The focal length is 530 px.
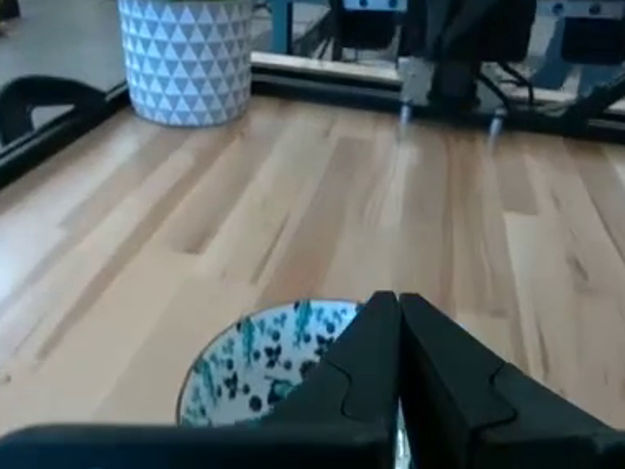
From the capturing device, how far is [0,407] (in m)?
0.277

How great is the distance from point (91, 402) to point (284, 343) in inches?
4.18

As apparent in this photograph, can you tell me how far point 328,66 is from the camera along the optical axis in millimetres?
757

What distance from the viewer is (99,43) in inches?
151.79

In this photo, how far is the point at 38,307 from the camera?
0.339 meters

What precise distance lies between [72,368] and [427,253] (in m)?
0.248

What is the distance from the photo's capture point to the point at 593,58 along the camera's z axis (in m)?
0.295

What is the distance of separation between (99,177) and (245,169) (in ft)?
0.412

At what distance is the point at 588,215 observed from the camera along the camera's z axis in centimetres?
45.7

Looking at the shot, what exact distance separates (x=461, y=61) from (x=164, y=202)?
0.271 m

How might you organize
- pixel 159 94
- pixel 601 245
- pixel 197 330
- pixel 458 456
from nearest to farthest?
pixel 458 456, pixel 197 330, pixel 601 245, pixel 159 94

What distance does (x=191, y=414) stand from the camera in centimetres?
21.6

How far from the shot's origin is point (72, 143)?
0.531 metres

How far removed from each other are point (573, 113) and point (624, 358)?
0.374 metres

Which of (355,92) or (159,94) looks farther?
(355,92)

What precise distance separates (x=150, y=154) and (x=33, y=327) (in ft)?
0.768

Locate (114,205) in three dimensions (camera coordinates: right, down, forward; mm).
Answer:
(-159, -23, 442)

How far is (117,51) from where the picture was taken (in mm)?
3724

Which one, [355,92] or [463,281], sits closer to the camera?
[463,281]

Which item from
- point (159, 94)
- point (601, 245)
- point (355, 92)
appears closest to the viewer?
point (601, 245)

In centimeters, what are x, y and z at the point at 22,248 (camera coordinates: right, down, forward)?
(-20.2, 1.0, 38.8)

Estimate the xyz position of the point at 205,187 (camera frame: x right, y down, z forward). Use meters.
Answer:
(-0.092, -0.041, 0.472)

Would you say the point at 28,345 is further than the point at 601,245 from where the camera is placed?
No
